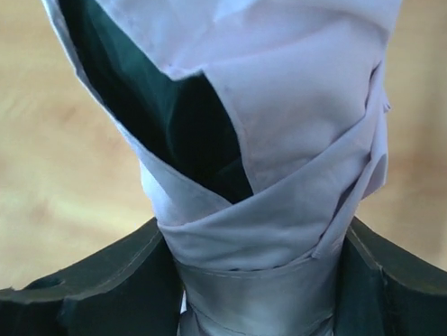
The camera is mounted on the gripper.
Operator: Checking: how far is the pale pink fabric umbrella located at (282,112) from my camera right now?
Robot: 7.7 cm
Operator: How far to the side of the end effector does the pale pink fabric umbrella located at (282,112) lie?
Robot: 1.2 cm right
